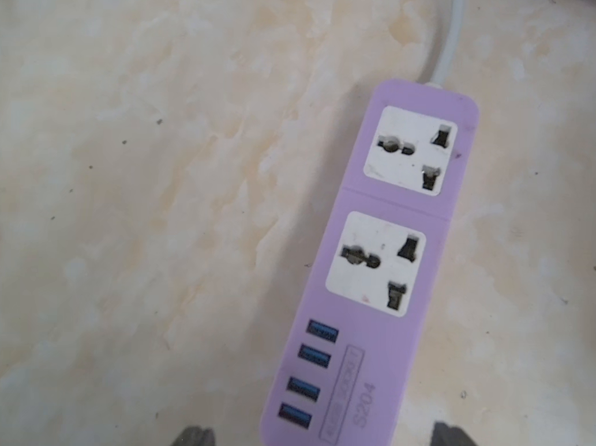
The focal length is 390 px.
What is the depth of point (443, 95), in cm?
15.7
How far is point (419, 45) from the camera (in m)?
0.202
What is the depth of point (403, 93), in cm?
16.0
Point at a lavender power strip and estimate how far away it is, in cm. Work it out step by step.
Pixel: (337, 391)
Edge pixels: (312, 268), (429, 299)
Size in the image = √((429 - 312)² + (299 - 268)²) = 121 px
Actual size ≈ 4.3 cm
Distance from the camera = focal length × actual size / size in the image = 390 × 4.3 / 121 = 13.9 cm
